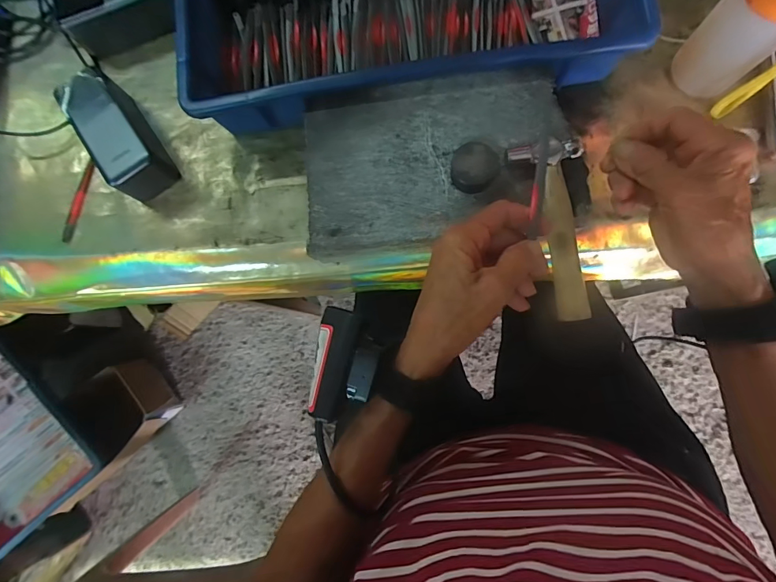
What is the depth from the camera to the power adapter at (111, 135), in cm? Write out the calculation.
Opposite edges: (75, 74), (157, 197)
True span across the view ≈ 15.4 cm
Apparent span = √((157 - 75)² + (197 - 74)²) = 148 px
Focal length ≈ 400 px
Distance = focal length · true span / apparent span = 400 · 15.4 / 148 = 41.6 cm
